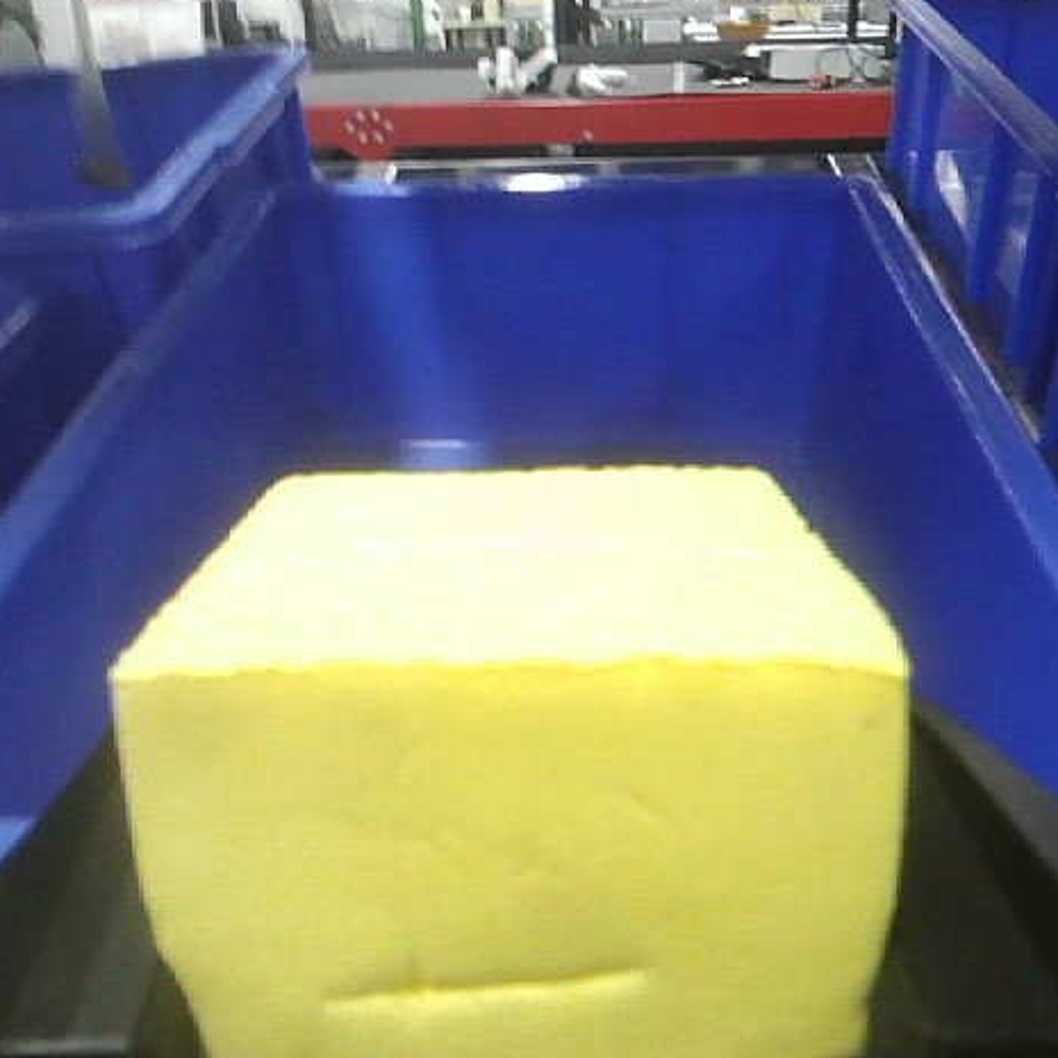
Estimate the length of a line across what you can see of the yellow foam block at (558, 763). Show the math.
True size: about 5.2 cm
Edge pixels: (124, 763), (902, 763)
Size in the image = 902 - 124 = 778 px
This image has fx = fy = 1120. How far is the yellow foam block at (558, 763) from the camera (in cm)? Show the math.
Depth = focal length * true size / size in the image = 1120 * 5.2 / 778 = 7.5 cm
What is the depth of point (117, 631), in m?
0.43
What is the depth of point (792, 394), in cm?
69.9
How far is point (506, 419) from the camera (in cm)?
71.6
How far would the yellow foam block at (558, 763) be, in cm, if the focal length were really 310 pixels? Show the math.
Depth = focal length * true size / size in the image = 310 * 5.2 / 778 = 2.1 cm
